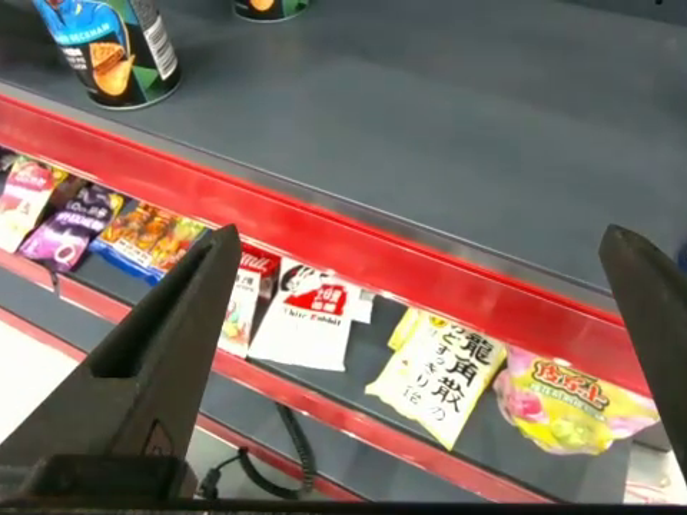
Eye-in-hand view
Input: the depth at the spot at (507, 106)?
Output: About 32.0 centimetres
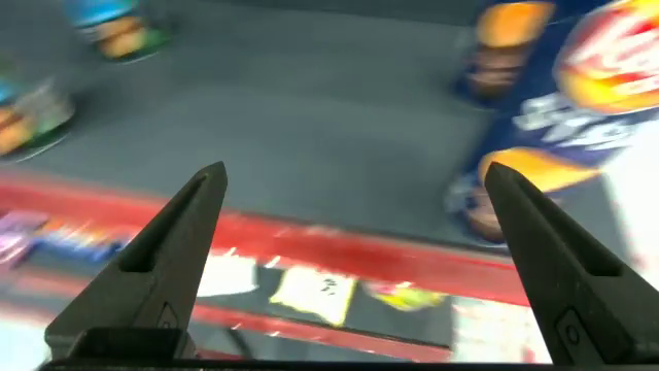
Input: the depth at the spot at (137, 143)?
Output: About 29.6 centimetres
